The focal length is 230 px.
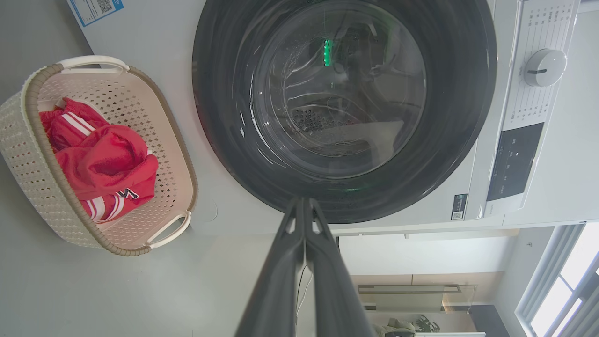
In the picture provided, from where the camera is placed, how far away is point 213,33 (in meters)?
0.307

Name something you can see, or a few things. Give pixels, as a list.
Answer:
- washing machine door (346, 107)

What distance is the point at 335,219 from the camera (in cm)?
43.5

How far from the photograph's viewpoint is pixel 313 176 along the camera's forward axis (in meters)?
0.443

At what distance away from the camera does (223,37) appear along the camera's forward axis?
311mm

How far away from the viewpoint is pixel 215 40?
31.2 centimetres

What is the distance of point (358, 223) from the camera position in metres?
0.445

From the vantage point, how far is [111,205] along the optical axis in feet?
0.873
